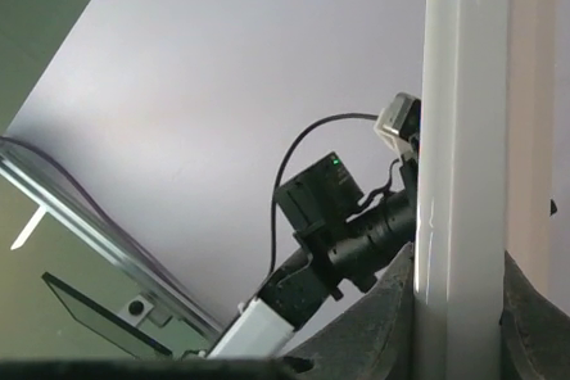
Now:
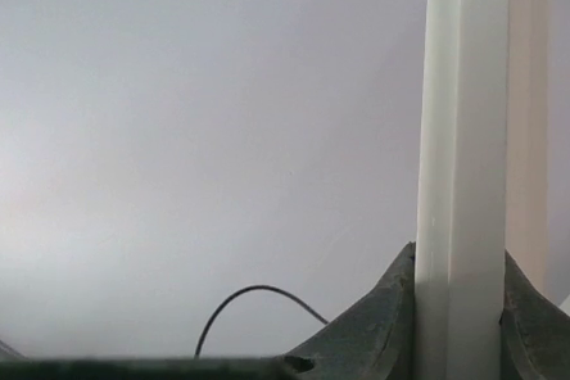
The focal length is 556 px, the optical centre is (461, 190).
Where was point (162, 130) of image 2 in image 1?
[299, 49]
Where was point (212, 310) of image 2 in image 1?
hidden
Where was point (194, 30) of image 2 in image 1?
out of view
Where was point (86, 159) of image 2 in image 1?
[227, 75]
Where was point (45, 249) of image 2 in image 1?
[183, 160]
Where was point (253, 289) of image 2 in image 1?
hidden
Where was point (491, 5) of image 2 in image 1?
moved
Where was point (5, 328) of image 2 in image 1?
[144, 233]
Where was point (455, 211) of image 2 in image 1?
moved
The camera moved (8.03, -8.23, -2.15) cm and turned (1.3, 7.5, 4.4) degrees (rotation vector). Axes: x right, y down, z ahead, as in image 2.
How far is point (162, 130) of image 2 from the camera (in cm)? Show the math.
Match in image 1: (299, 49)
Lens distortion: small
Corrected for the turn = (299, 49) rotated by (-1.3, -7.5, -4.4) degrees = (207, 72)
Disparity in y = 72 − 130 = -58 px
Pixels from centre = 72 − 190 = -118 px
Depth = (focal length × move down − pixels from centre × move ahead) ÷ disparity = (556 × (-8.23) − (-118) × (-2.15)) ÷ (-58) = (-4575.88 − 253.7) ÷ (-58) = -4829.58 ÷ (-58) = 83.3 cm
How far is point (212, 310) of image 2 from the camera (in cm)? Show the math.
Match in image 1: hidden, so can't triangulate
Depth ≈ 89.1 cm
